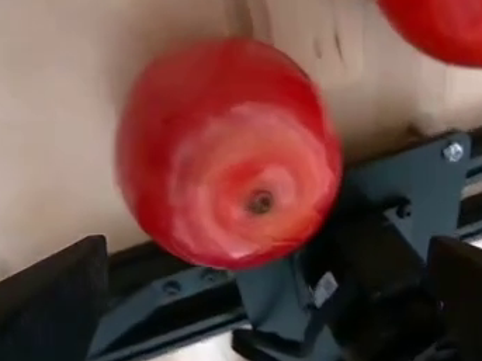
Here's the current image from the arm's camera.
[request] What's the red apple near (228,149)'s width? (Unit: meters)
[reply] 0.064 meters
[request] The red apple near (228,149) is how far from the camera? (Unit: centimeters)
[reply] 12.1 centimeters
